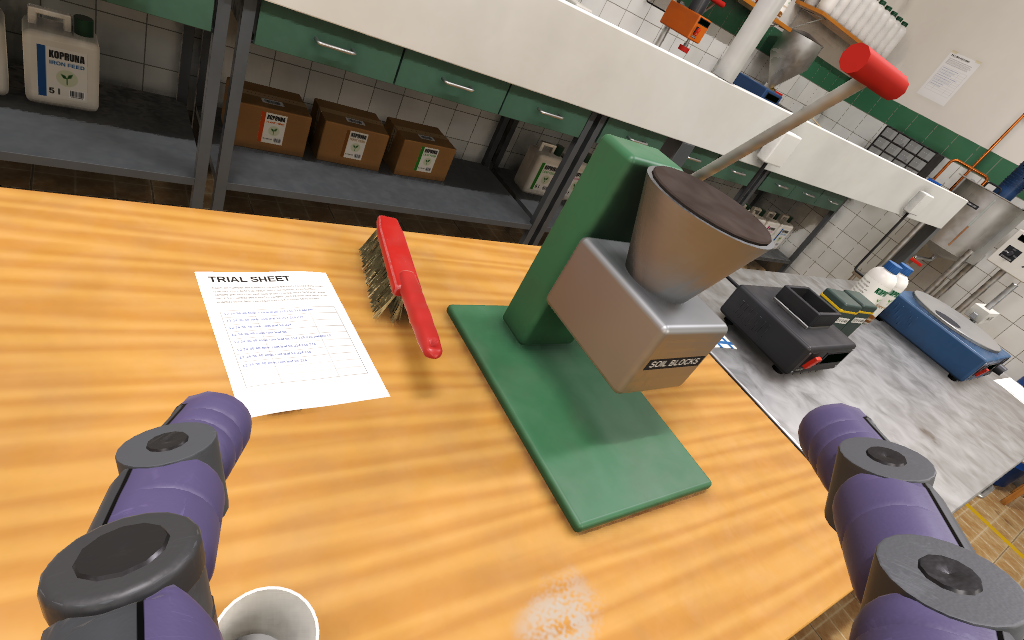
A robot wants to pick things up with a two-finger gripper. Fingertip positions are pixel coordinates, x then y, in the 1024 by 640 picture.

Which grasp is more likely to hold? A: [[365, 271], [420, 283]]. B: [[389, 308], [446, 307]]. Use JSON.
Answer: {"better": "A", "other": "off_balance"}

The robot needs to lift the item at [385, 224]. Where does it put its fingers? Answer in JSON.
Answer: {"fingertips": [[370, 289], [426, 288]]}

